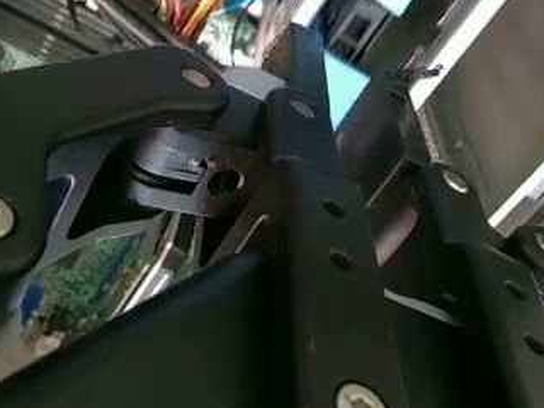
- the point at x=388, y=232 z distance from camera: 126 millimeters
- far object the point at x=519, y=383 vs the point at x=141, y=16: the point at x=141, y=16
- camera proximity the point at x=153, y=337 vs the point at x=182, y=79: the point at x=153, y=337
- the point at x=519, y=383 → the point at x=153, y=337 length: 41 millimeters
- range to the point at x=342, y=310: 76 millimeters
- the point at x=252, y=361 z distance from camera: 74 millimeters
